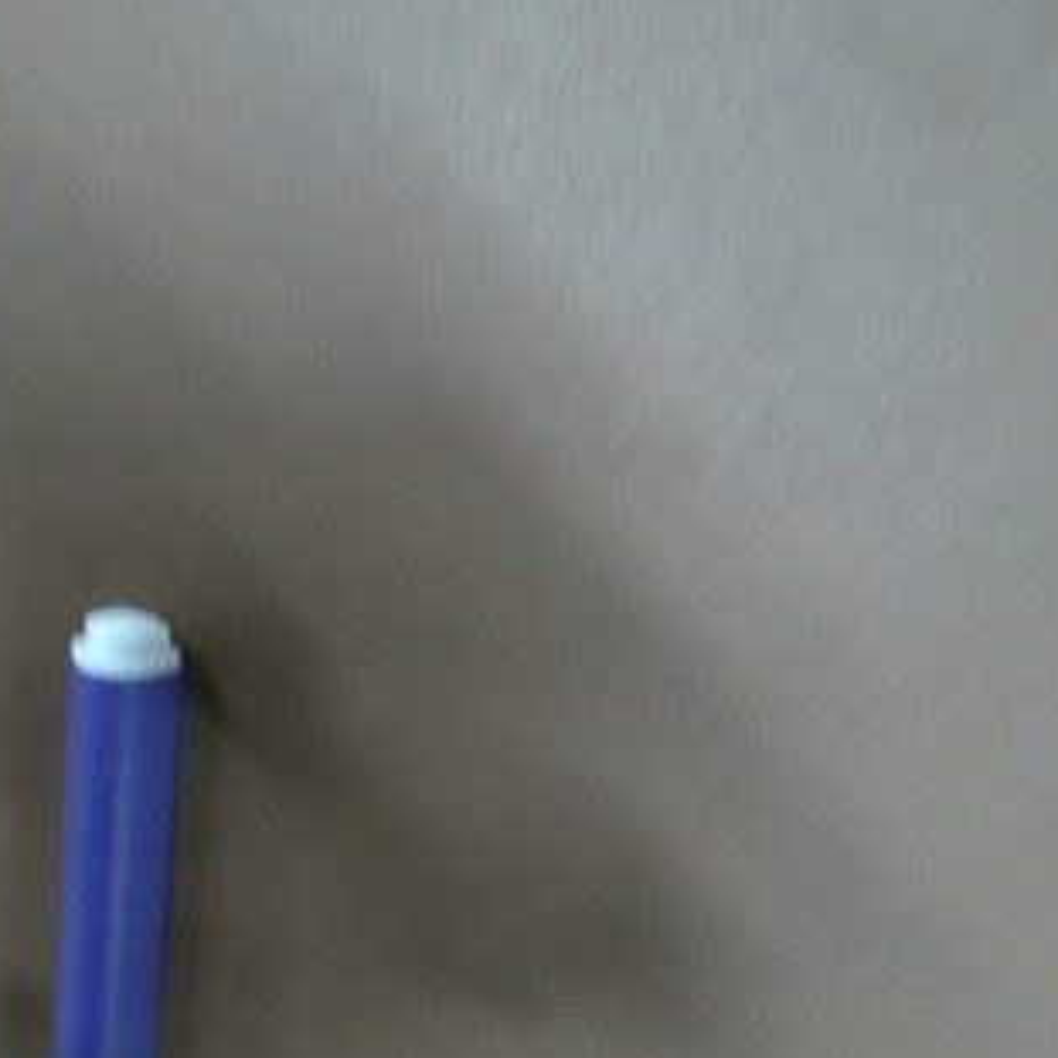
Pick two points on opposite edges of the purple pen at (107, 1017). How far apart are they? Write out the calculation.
Real size ≈ 1.5 cm
Endpoints: (53, 1015), (158, 1020)
Size in the image = √((158 - 53)² + (1020 - 1015)²) = 105 px
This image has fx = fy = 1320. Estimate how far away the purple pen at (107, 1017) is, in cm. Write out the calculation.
Distance = focal length · real size / size in the image = 1320 · 1.5 / 105 = 18.9 cm
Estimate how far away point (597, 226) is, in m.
0.17
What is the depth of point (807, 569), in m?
0.18
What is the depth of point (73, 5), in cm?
16.4
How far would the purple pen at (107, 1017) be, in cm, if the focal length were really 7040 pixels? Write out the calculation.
Distance = focal length · real size / size in the image = 7040 · 1.5 / 105 = 100.6 cm
